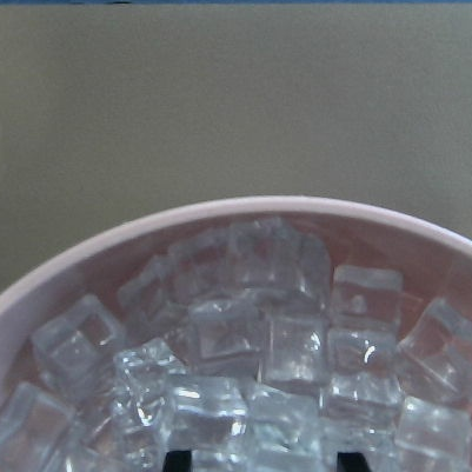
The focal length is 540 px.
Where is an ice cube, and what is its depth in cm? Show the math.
Location: (77, 343)
Edges: (42, 378), (120, 324)
Size in the image = √((120 − 42)² + (378 − 324)²) = 95 px
Actual size ≈ 3.1 cm
Depth = focal length × actual size / size in the image = 540 × 3.1 / 95 = 17.6 cm
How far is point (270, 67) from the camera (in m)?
0.22
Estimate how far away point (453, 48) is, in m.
0.22
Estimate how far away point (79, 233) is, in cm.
22.2
